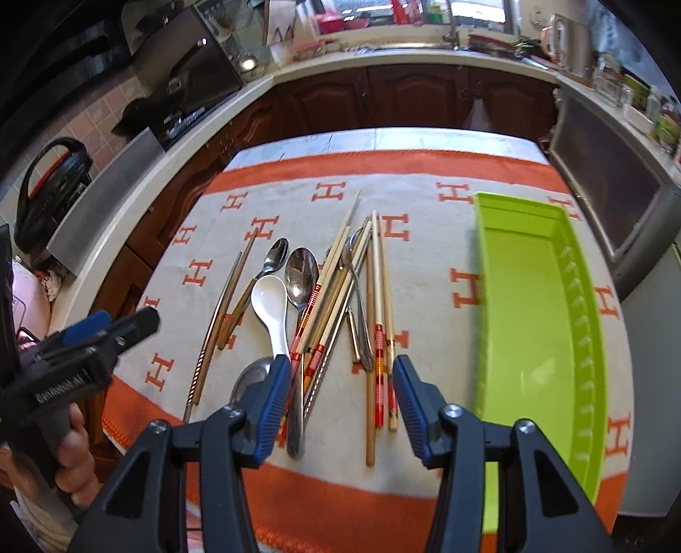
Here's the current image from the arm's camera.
The camera is separated from the white cloth near [426, 264] by 25.7 cm.
In this photo, of the smaller steel spoon near [276, 255] and the lime-green tray near [532, 298], the one closer to the camera is the lime-green tray.
Between the table near [426, 141] and the white ceramic soup spoon near [270, 306], the one lying at greater depth is the table.
The distance from the camera to the surface at [403, 273] is 25.8 cm.
